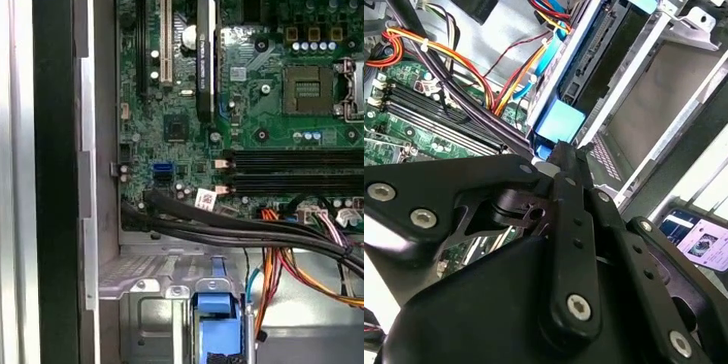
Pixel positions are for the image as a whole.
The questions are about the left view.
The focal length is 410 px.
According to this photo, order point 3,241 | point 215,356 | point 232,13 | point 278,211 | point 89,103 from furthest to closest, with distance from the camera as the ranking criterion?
point 3,241 → point 232,13 → point 278,211 → point 89,103 → point 215,356

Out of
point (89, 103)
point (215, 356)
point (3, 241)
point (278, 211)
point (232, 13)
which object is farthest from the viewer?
point (3, 241)

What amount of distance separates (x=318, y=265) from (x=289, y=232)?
0.310ft

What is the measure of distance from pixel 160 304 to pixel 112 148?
0.14 metres

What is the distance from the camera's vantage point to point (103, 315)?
0.20 metres

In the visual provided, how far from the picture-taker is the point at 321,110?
1.102 ft

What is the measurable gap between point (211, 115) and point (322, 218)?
0.381 feet

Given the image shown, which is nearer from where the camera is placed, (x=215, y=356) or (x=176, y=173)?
(x=215, y=356)

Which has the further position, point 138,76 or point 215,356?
point 138,76

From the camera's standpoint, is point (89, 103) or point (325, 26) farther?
point (325, 26)

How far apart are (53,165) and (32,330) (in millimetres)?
238

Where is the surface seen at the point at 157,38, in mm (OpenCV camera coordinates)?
(-20, -118, 345)

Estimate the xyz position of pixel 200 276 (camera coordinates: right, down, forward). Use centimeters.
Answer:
(1.1, 5.4, 22.7)

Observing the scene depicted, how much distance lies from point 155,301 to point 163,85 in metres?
0.18

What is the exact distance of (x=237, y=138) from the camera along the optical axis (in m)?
0.34

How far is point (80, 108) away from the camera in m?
0.20

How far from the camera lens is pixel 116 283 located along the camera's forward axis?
0.743 feet

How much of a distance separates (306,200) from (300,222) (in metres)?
0.02

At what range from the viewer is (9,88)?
374 mm

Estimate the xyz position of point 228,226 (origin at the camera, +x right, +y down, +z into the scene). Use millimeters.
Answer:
(31, 30, 271)

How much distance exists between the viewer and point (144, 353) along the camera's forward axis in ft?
1.16

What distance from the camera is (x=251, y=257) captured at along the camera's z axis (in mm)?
344

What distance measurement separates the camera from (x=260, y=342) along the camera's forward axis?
353 millimetres
